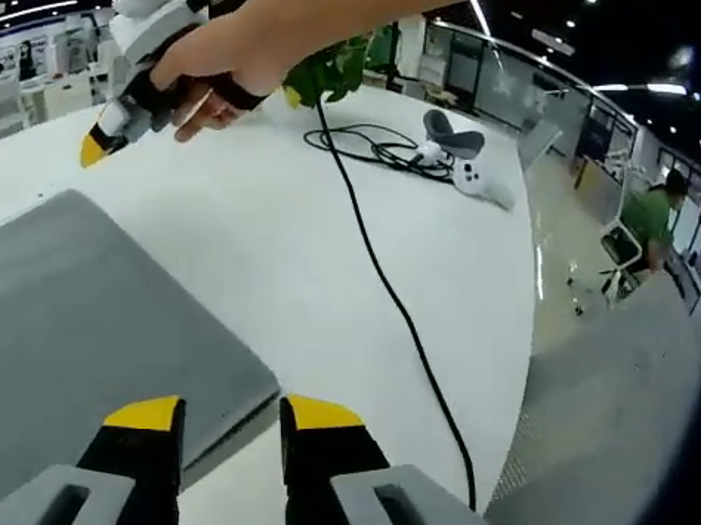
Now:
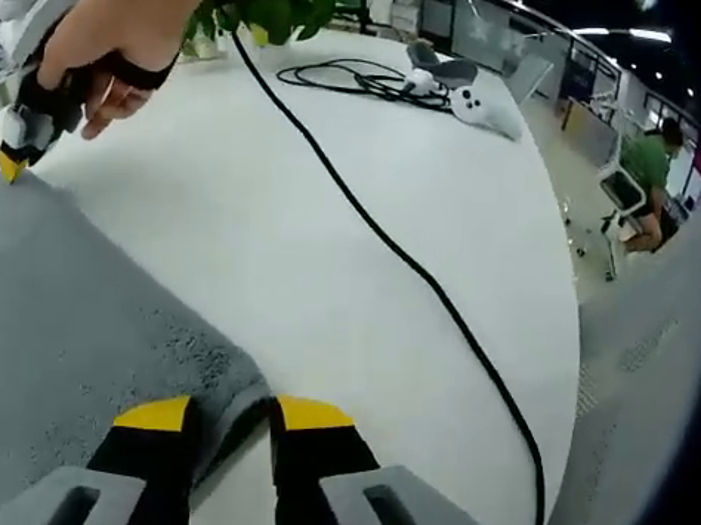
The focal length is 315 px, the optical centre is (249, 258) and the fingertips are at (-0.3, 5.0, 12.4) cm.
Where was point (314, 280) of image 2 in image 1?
[323, 319]
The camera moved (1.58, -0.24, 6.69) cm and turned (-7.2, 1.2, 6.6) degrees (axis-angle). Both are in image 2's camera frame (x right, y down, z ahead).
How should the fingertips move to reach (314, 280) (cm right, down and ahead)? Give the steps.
Match in image 1: (323, 319)
Lens distortion: too large to triangulate
Depth by eye ≈ 17.4 cm
Right of the camera = (x - centre x) × depth / focal length = (314 - 249) × 17.4 / 315 = 3.6 cm
Down from the camera = (y - centre y) × depth / focal length = (280 - 258) × 17.4 / 315 = 1.2 cm
From the fingertips = (right, down, depth) - fingertips = (3.6, 1.2, 17.4) - (-0.3, 5.0, 12.4) = (3.9, -3.8, 5.0) cm
Between the fingers? no
